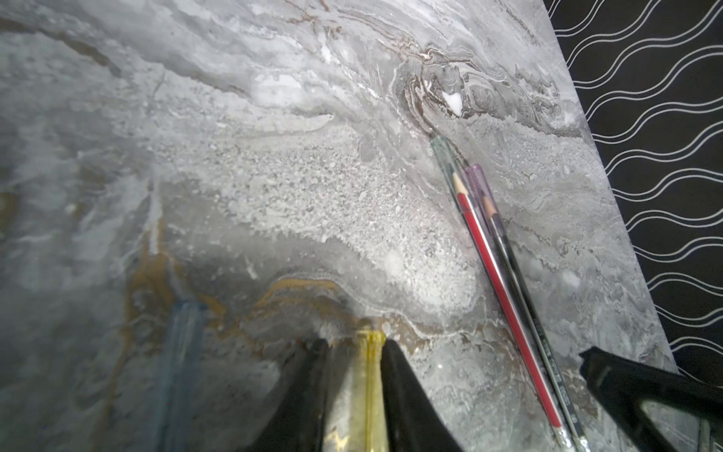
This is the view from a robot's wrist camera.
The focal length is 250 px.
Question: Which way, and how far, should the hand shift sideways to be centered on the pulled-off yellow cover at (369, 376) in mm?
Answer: 5 mm to the right

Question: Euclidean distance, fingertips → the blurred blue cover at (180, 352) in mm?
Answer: 57 mm

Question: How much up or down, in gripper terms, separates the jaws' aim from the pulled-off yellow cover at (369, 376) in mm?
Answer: 10 mm down

